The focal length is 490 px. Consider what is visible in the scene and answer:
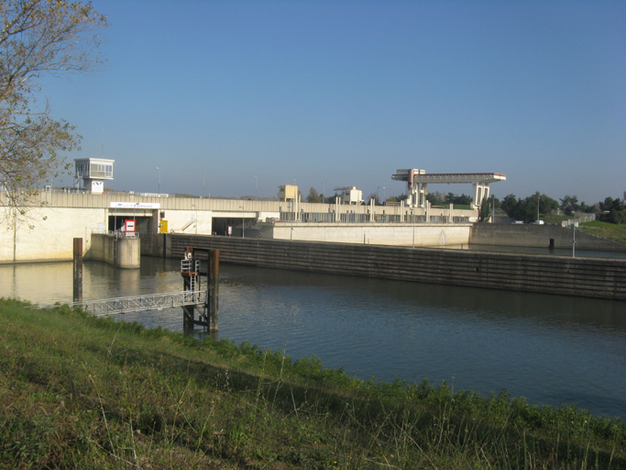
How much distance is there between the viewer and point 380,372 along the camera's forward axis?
15.8 metres

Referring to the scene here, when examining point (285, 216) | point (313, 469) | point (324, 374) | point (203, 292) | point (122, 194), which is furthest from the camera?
point (285, 216)

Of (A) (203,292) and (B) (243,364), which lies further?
(A) (203,292)

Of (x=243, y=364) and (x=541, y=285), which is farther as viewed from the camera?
(x=541, y=285)

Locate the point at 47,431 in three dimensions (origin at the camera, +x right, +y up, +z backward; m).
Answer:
(-2.68, -1.98, -4.99)

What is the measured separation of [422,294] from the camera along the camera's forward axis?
3309 cm

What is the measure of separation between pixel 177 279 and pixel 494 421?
3106 cm

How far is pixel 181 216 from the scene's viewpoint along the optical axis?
54281mm

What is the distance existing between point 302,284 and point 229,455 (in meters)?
31.6

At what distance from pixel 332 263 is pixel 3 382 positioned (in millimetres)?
35993

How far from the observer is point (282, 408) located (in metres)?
7.25

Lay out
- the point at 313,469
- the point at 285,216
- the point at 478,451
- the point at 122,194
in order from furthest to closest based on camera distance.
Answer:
the point at 285,216
the point at 122,194
the point at 478,451
the point at 313,469

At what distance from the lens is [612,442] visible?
8.38m

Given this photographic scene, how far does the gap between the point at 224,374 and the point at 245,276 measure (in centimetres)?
3062

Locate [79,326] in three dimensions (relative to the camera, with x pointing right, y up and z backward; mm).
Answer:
(-7202, -2810, -15242)

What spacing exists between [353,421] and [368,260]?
3380 centimetres

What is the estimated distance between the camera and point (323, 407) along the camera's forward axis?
25.7ft

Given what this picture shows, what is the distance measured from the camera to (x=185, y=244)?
1965 inches

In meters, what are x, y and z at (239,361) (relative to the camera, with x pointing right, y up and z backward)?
(-1.97, -3.39, -13.32)

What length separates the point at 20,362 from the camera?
25.7 feet

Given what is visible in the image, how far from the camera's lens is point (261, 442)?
5.46 metres

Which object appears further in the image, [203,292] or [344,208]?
[344,208]

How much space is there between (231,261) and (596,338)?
32849mm
